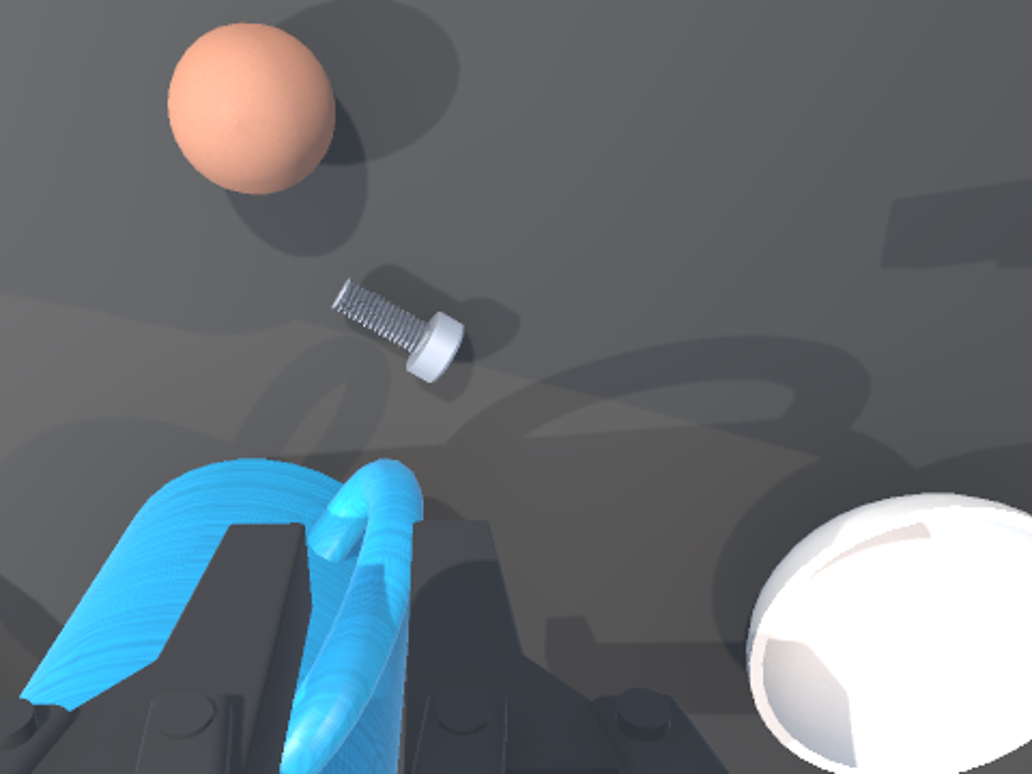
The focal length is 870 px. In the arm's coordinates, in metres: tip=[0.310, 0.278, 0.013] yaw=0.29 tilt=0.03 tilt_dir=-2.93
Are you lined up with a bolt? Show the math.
Bolt: at (405, 330)
Where the gripper would land: (404, 323)
Offset right in the picture ≈ -0.001 m
Offset up in the picture ≈ -0.002 m
Picture right, in the arm's axes = (cos(yaw), sin(yaw)) = (cos(0.29), sin(0.29)) = (0.958, 0.286)
Picture up, in the arm's axes = (-sin(yaw), cos(yaw)) = (-0.286, 0.958)
Move = offset right × picture right + offset up × picture up = -0.001 × (0.958, 0.286) + (-0.002) × (-0.286, 0.958) = (0.000, -0.002) m
Goal = tip + move = (0.310, 0.278) + (0.000, -0.002) = (0.310, 0.276) m
Distance to move = √(0.000² + (-0.002)²) = 0.002 m
Lined up (within 0.02 m)? 0.002 < 0.02, so yes
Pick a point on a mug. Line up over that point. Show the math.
Mug: at (179, 555)
Where the gripper would land: (404, 323)
Offset right in the picture ≈ -0.046 m
Offset up in the picture ≈ -0.039 m
Picture right, in the arm's axes = (cos(yaw), sin(yaw)) = (cos(0.29), sin(0.29)) = (0.958, 0.286)
Picture up, in the arm's axes = (-sin(yaw), cos(yaw)) = (-0.286, 0.958)
Move = offset right × picture right + offset up × picture up = -0.046 × (0.958, 0.286) + (-0.039) × (-0.286, 0.958) = (-0.033, -0.051) m
Goal = tip + move = (0.310, 0.278) + (-0.033, -0.051) = (0.277, 0.227) m
Distance to move = √((-0.033)² + (-0.051)²) = 0.061 m
Already lined up (within 0.02 m)? 0.061 ≥ 0.02, so no
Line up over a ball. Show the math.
Ball: at (252, 108)
Where the gripper would land: (404, 323)
Offset right in the picture ≈ -0.024 m
Offset up in the picture ≈ 0.048 m
Picture right, in the arm's axes = (cos(yaw), sin(yaw)) = (cos(0.29), sin(0.29)) = (0.958, 0.286)
Picture up, in the arm's axes = (-sin(yaw), cos(yaw)) = (-0.286, 0.958)
Move = offset right × picture right + offset up × picture up = -0.024 × (0.958, 0.286) + 0.048 × (-0.286, 0.958) = (-0.037, 0.039) m
Goal = tip + move = (0.310, 0.278) + (-0.037, 0.039) = (0.273, 0.317) m
Distance to move = √((-0.037)² + 0.039²) = 0.054 m
Already lined up (within 0.02 m)? 0.054 ≥ 0.02, so no
